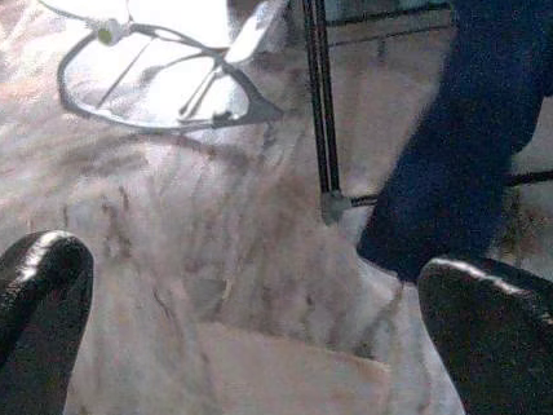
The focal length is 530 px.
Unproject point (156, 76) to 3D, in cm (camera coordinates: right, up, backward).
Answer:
(-35.9, 39.1, -157.0)

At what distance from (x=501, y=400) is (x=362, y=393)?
0.79 m

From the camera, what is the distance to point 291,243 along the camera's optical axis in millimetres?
1045

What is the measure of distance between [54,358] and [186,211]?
107.5cm

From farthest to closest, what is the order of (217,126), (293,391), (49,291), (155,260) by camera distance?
(217,126) > (155,260) > (293,391) > (49,291)

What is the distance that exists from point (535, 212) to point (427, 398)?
1.506 feet

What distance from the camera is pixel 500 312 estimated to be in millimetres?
81

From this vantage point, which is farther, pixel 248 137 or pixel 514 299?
pixel 248 137

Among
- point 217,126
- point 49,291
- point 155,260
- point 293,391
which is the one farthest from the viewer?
point 217,126

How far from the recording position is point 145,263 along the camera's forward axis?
1040 millimetres

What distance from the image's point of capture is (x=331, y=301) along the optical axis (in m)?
0.94

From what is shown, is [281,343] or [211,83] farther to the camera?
[211,83]

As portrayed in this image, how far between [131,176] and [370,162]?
21.98 inches

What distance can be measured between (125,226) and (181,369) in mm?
384

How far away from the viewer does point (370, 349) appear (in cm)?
86.9

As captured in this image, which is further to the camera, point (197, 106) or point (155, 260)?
point (197, 106)

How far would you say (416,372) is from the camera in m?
0.84

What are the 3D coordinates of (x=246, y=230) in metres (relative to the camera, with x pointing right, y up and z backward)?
(-0.063, -0.048, -1.082)

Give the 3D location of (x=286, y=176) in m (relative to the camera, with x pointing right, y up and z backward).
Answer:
(0.021, 0.069, -1.190)

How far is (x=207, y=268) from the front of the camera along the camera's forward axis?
40.11 inches

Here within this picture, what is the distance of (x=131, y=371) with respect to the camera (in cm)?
87.0

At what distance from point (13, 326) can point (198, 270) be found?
0.96m

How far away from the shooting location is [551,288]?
0.08m
